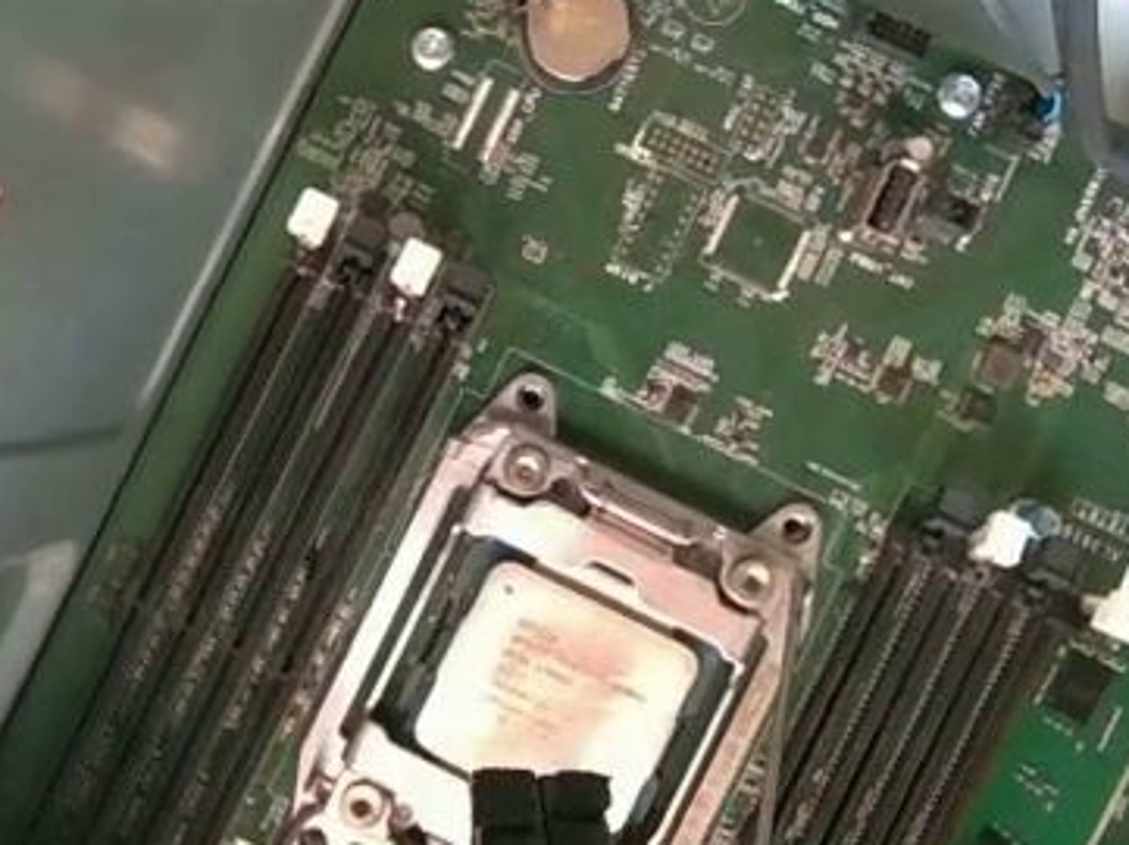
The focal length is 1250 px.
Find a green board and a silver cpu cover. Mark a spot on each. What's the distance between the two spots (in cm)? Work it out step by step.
Green board: at (761, 352), depth ~ 23.6 cm
Silver cpu cover: at (567, 618), depth ~ 22.7 cm
Offset across the image ~ 6.1 cm
Depth offset = 23.6 - 22.7 = 0.9 cm
Distance = sqrt(offset across the image**2 + depth offset**2) = sqrt(6.1**2 + 0.9**2) = 6.2 cm
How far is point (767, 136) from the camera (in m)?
0.237
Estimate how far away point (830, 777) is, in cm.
23.3
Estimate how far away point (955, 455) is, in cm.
23.5
